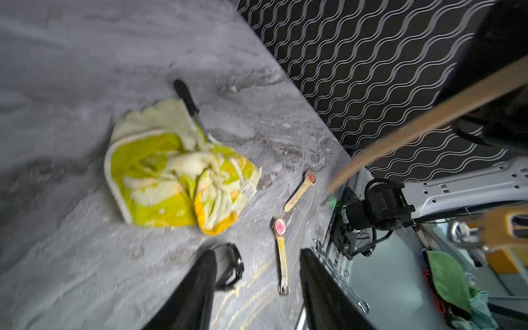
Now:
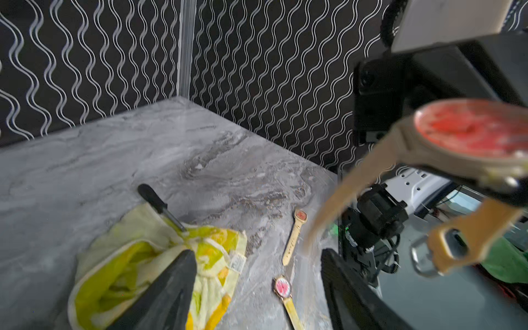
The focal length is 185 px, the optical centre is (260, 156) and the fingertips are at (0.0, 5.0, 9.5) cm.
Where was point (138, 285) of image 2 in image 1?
[165, 170]
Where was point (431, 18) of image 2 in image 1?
out of view
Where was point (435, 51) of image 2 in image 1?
out of view
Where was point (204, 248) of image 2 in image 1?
[227, 166]
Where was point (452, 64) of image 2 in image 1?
out of view
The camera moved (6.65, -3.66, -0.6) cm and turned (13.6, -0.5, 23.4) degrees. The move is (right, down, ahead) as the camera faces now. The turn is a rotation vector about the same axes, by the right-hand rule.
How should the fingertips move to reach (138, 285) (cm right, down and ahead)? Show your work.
Same point in image 1: (165, 170)
Lens distortion: small
Without the rotation = (165, 170) rotated by (-13.6, 0.5, -23.4) degrees = (184, 254)
Disparity in x = 184 - 138 = 46 px
Pixels from centre = 184 - 260 = -76 px
Depth = (focal length * move right - pixels from centre * move ahead) / disparity = (185 * 6.65 - (-76) * (-0.6)) / 46 = (1230.25 - 45.6) / 46 = 1184.65 / 46 = 25.8 cm
Right of the camera ~ -17.1 cm
Down from the camera ~ 17.0 cm
From the fingertips = (right, down, depth) - fingertips = (-17.1, 17.0, 25.8) - (0.0, 5.0, 9.5) = (-17.1, 12.0, 16.3) cm
Between the fingers? no
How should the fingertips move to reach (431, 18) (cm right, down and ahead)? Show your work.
Same point in image 1: out of view, so can't triangulate
Depth ~ 10.7 cm
Right of the camera ~ 10.0 cm
Down from the camera ~ -7.5 cm
From the fingertips = (right, down, depth) - fingertips = (10.0, -7.5, 10.7) - (0.0, 5.0, 9.5) = (10.0, -12.5, 1.2) cm
Between the fingers? no
